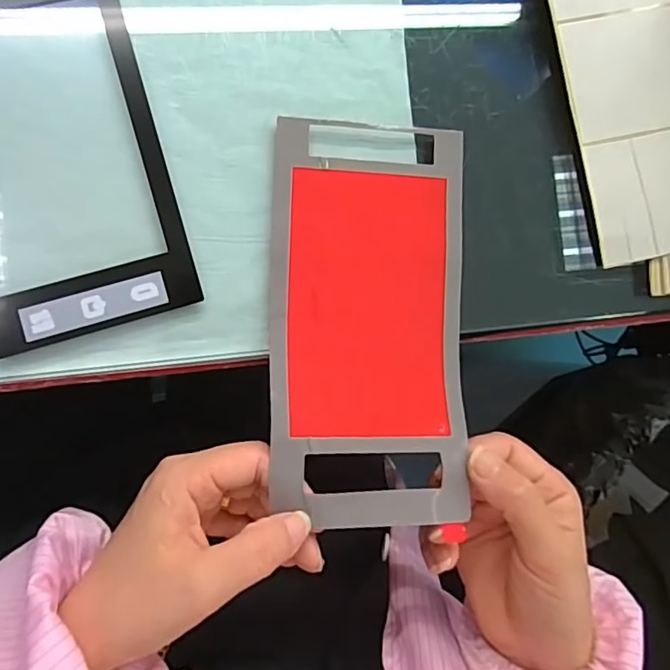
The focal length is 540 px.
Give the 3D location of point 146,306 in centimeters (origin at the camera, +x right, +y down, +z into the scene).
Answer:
(-9.1, -1.5, 25.2)

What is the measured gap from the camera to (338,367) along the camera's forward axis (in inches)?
10.90

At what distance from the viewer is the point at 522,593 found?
0.29m

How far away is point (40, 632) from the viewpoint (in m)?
0.21

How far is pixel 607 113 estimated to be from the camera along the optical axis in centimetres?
30.8

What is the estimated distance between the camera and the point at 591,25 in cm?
30.0

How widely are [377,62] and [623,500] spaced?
1.00 meters

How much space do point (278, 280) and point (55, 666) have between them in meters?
0.18

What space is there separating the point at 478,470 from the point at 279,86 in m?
0.21

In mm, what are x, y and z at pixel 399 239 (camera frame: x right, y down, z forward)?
(32, -52, 287)

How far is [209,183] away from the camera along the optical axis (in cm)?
26.3

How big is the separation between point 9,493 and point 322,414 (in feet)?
0.97

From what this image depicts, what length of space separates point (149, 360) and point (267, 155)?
0.392 feet

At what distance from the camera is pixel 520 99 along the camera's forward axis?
29.7 centimetres

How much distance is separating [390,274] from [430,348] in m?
0.04

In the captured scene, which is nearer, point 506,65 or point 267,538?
point 267,538

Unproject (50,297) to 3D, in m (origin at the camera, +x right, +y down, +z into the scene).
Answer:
(-0.134, -0.018, 0.242)

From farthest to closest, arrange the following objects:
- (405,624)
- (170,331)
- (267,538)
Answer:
1. (405,624)
2. (170,331)
3. (267,538)

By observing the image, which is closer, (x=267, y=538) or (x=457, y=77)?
(x=267, y=538)

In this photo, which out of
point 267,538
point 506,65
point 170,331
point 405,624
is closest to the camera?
point 267,538

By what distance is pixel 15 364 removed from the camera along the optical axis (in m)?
0.24

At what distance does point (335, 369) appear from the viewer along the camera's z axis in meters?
0.28

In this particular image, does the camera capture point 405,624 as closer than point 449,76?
No
